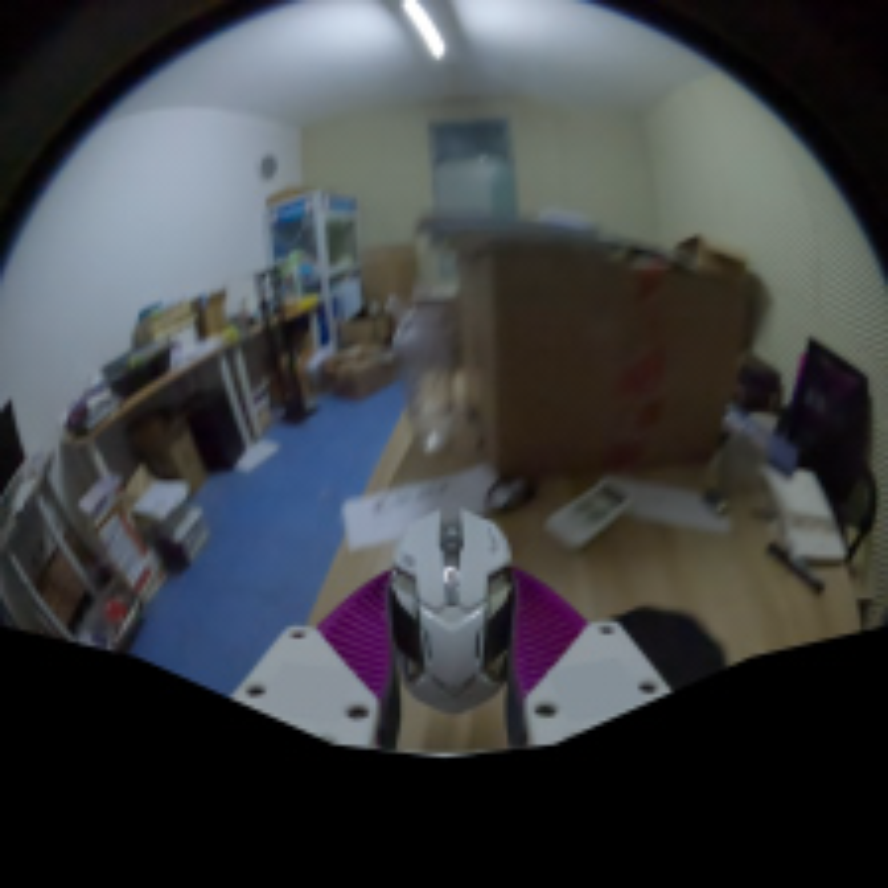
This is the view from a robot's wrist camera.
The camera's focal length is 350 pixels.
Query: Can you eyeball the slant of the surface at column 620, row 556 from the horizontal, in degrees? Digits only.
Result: 0
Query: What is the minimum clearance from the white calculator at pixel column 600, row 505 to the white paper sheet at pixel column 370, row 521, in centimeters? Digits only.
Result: 10
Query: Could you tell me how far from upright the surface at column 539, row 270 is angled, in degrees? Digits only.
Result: 3
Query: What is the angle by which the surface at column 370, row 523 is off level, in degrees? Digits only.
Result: 2
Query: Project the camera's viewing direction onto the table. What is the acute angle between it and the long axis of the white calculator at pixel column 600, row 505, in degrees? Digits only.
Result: 58
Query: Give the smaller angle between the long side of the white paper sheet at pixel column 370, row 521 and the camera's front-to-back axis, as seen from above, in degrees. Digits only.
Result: 69
